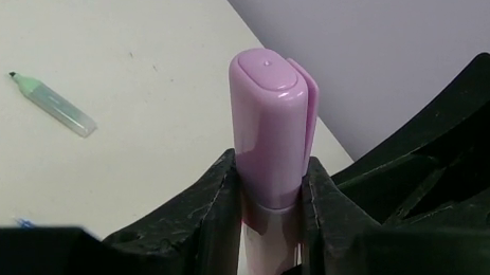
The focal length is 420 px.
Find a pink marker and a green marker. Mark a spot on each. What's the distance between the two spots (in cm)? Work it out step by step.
Pink marker: at (273, 92), depth ~ 9.9 cm
Green marker: at (31, 87), depth ~ 45.1 cm
Difference in the image plane ~ 28.0 cm
Depth difference = 45.1 - 9.9 = 35.2 cm
Distance = sqrt(difference in the image plane**2 + depth difference**2) = sqrt(28.0**2 + 35.2**2) = 45.0 cm
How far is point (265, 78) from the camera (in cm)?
10.1
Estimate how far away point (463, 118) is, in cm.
16.5
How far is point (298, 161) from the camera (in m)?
0.12
